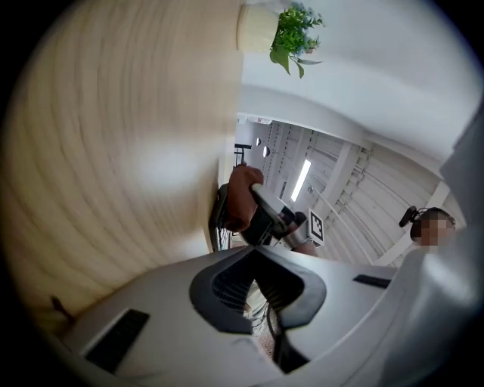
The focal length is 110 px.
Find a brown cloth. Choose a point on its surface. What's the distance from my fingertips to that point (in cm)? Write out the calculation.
Where the fingertips would meet: at (259, 242), depth ≈ 11.0 cm
Brown cloth: at (240, 203), depth ≈ 18.9 cm
Ahead = object depth - fingertip depth = 18.9 - 11.0 = 7.9 cm
Right of the fingertips ≈ -2.5 cm
Down from the fingertips ≈ -3.0 cm
Total distance = sqrt(ahead^2 + right^2 + down^2) = sqrt(7.9^2 + (-2.5)^2 + (-3.0)^2) = 8.8 cm
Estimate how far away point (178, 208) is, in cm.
7.1
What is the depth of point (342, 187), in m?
2.03
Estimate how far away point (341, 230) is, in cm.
202.8
